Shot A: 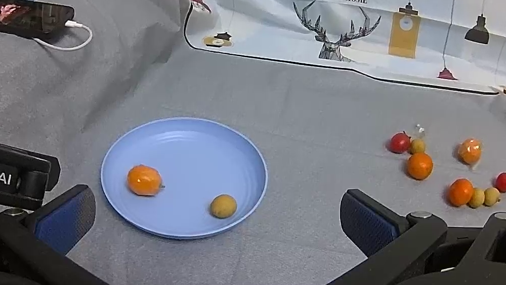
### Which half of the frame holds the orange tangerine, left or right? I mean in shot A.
Left.

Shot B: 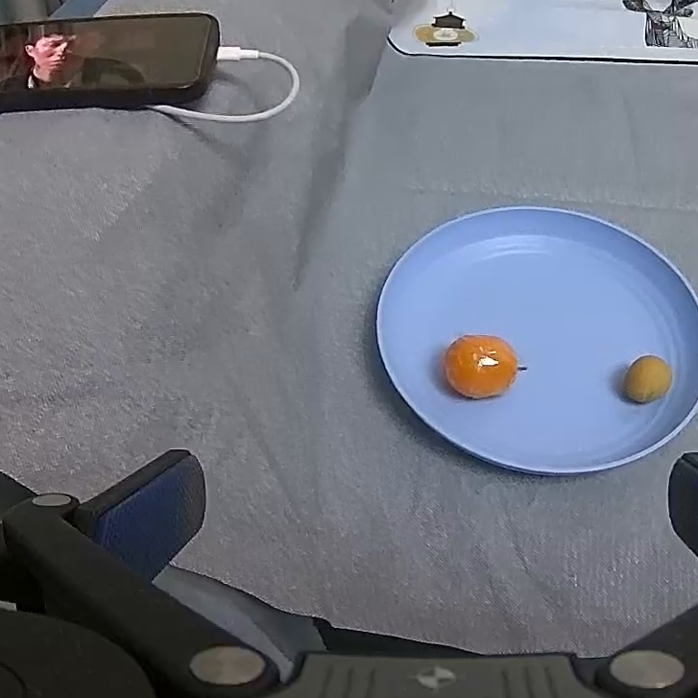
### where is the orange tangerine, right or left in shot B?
Right.

